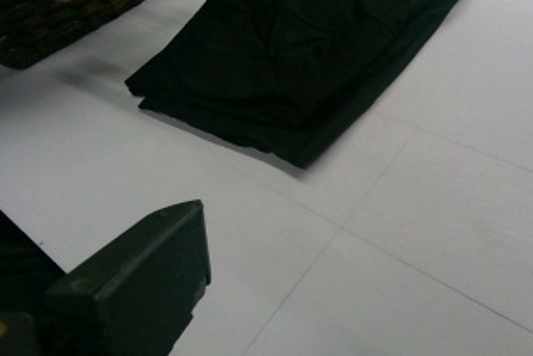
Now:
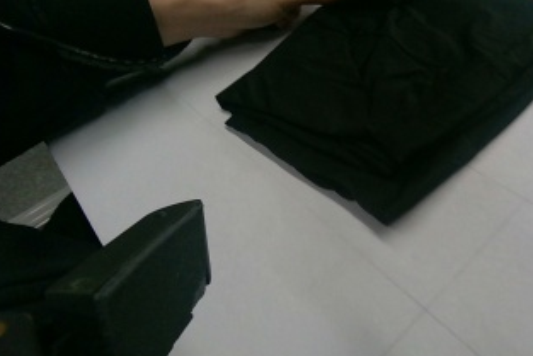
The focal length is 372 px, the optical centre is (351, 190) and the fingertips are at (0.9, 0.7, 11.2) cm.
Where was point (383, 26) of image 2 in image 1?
out of view
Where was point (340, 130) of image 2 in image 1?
[250, 95]
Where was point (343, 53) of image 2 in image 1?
[246, 29]
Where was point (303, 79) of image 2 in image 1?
[211, 56]
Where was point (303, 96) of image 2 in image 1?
[213, 71]
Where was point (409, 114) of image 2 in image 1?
[312, 74]
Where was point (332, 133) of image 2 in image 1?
[243, 99]
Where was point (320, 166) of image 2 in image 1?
[237, 128]
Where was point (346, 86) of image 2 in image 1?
[252, 57]
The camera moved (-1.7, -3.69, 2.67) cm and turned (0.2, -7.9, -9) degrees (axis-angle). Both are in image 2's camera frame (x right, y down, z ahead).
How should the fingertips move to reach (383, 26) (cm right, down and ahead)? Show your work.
Same point in image 1: out of view, so can't triangulate
Depth ≈ 31.5 cm
Right of the camera = (x − centre x) × depth / focal length = (383 − 351) × 31.5 / 372 = 2.7 cm
Down from the camera = (y − centre y) × depth / focal length = (26 − 190) × 31.5 / 372 = -13.9 cm
From the fingertips = (right, down, depth) − fingertips = (2.7, -13.9, 31.5) − (0.9, 0.7, 11.2) = (1.8, -14.6, 20.3) cm
Would closing now pinch that exact spot? no
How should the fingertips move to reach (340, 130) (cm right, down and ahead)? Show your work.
Same point in image 1: (250, 95)
Lens distortion: small
With the camera's turn undone = (250, 95) rotated by (-0.2, 7.9, 9) degrees = (319, 88)
Parallax in y = 88 − 130 = -42 px
Pixels from centre = 88 − 190 = -102 px
Depth = (focal length × move down − pixels from centre × move ahead) / parallax = (372 × (-3.69) − (-102) × 2.67) / (-42) = (-1372.68 − (-272.34)) / (-42) = -1100.34 / (-42) = 26.2 cm
Right of the camera = (x − centre x) × depth / focal length = (340 − 351) × 26.2 / 372 = -0.8 cm
Down from the camera = (y − centre y) × depth / focal length = (130 − 190) × 26.2 / 372 = -4.2 cm
From the fingertips = (right, down, depth) − fingertips = (-0.8, -4.2, 26.2) − (0.9, 0.7, 11.2) = (-1.7, -4.9, 15.0) cm
Would closing now pinch that exact spot? no
